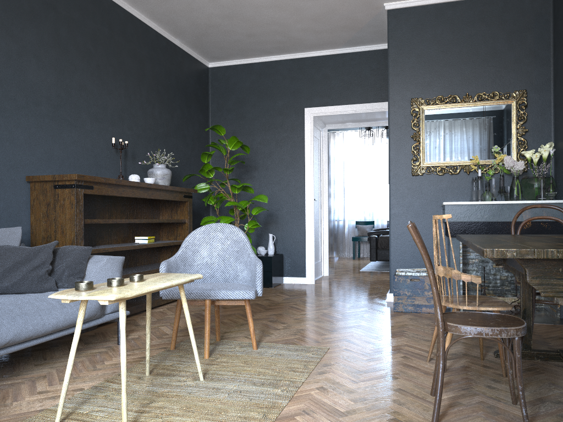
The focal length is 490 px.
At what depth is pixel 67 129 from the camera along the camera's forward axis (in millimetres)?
4067

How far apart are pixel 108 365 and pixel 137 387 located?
1.57 feet

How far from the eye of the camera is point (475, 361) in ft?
9.26

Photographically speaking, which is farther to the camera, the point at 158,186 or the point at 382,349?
the point at 158,186

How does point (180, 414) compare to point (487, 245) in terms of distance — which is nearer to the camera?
point (487, 245)

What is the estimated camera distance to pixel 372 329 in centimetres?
366

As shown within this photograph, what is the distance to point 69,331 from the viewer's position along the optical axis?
273cm

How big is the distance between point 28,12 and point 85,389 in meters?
2.87

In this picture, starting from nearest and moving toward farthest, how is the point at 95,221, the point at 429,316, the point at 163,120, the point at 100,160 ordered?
the point at 95,221 → the point at 429,316 → the point at 100,160 → the point at 163,120

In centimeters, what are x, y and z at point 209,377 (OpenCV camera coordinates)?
(-38, 83, 256)

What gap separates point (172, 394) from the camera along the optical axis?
2.32 m

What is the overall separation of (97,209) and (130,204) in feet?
1.70

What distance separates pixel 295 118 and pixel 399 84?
180 centimetres

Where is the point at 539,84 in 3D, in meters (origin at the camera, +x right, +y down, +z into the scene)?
(2.40, -1.25, 4.53)

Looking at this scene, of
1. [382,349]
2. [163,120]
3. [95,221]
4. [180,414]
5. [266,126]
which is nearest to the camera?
[180,414]

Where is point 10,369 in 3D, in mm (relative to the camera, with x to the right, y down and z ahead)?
(-1519, 846, 2734)

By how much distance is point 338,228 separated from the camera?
1078 cm

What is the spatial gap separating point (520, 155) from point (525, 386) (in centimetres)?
280

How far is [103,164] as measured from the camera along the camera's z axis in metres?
4.52

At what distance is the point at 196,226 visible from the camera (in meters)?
6.32

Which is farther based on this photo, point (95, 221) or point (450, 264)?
point (450, 264)

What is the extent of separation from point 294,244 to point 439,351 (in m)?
4.43

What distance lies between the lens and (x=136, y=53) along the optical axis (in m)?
5.05
